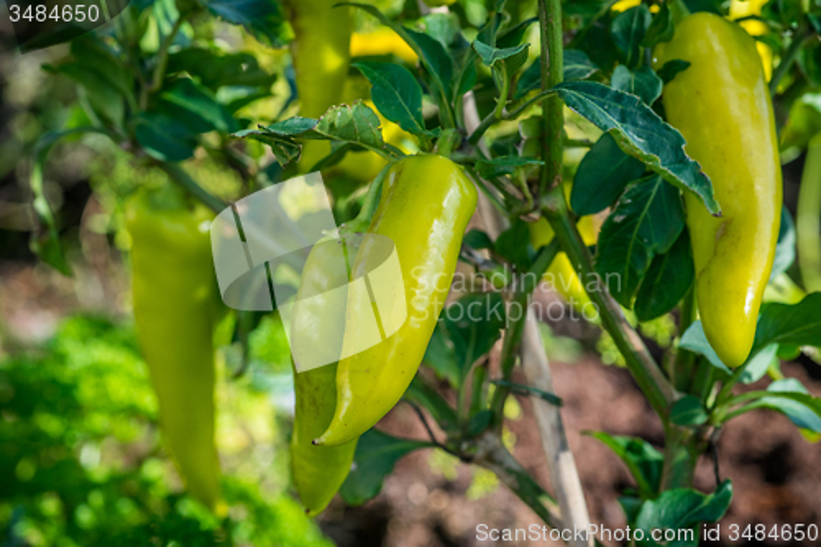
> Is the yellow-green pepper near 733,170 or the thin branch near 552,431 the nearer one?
The yellow-green pepper.
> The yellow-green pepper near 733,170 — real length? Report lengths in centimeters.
12.4 cm.
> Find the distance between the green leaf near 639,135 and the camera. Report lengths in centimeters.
29.3 cm.
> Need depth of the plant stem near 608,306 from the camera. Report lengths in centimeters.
36.8 cm.
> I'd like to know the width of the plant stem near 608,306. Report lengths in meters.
0.008 m.
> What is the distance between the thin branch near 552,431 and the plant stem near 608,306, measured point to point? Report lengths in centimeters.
9.4 cm.
